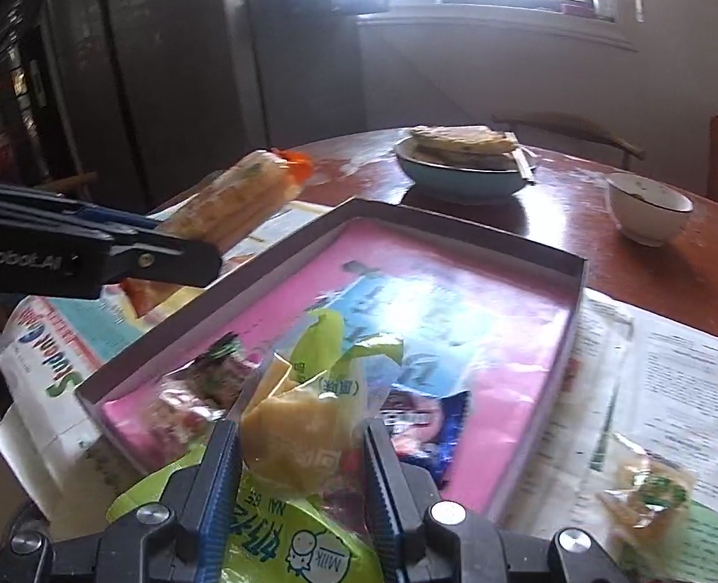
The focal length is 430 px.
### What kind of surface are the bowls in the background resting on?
They are resting on a shiny reddish-brown wooden table.

### Is it the spot at (594, 363) or the spot at (572, 28) that's farther from the camera? Use a full sentence.
Of the spot at (594, 363) and the spot at (572, 28), the one with the larger depth is the spot at (572, 28).

### What's the depth to the green milk-snack pouch at (300, 435)? Use a full sentence.
The distance between the lens and the green milk-snack pouch at (300, 435) is 10.0 cm.

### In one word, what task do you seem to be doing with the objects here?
Sorting

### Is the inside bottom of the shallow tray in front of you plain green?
No, the inside bottom of the tray is mostly pink with a blue area.

